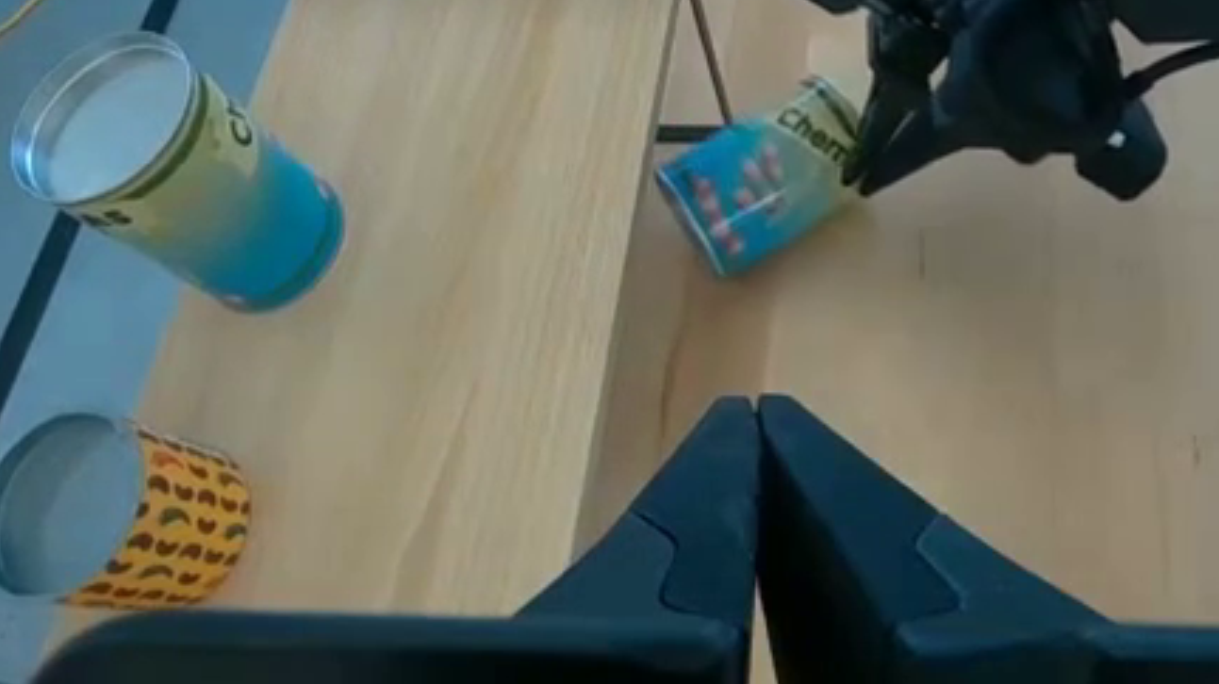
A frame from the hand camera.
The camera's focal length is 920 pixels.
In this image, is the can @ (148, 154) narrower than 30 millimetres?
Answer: no
